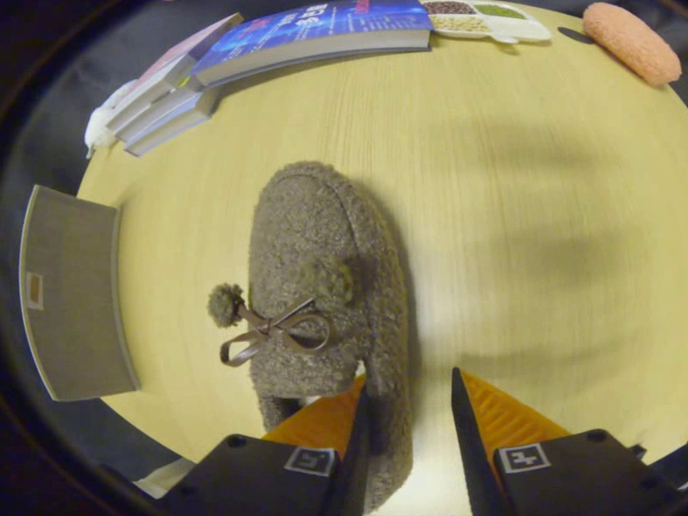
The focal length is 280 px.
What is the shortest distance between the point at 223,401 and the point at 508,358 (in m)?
0.23

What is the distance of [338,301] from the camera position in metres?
0.11

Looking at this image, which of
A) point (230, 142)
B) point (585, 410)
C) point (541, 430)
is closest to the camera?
point (541, 430)

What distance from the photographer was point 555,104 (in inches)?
6.41

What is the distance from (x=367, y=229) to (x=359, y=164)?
0.09 metres

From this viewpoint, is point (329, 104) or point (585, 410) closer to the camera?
point (585, 410)

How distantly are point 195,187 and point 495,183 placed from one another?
273mm

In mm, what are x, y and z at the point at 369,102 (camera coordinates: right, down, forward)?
(12, -153, 212)

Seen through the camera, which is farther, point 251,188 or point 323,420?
point 251,188

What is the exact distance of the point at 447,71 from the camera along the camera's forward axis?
0.20 metres

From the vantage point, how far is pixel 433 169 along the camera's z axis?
184mm

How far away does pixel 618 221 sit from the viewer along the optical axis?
13.4 cm

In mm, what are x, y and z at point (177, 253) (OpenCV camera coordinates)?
(-168, -7, 249)

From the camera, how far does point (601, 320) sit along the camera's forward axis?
0.13m

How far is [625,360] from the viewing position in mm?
114

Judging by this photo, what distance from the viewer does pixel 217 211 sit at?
0.24 meters

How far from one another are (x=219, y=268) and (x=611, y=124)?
377 millimetres

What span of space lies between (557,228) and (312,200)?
0.513 feet

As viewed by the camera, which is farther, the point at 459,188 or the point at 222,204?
the point at 222,204

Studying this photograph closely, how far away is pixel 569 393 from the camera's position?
0.414ft

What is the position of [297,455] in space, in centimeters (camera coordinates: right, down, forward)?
(-1.9, 6.5, 6.5)

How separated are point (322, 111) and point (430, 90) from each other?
0.10 m

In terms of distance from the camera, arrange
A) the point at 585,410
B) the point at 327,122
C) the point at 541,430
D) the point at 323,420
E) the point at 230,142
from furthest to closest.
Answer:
the point at 230,142 > the point at 327,122 > the point at 585,410 > the point at 323,420 > the point at 541,430
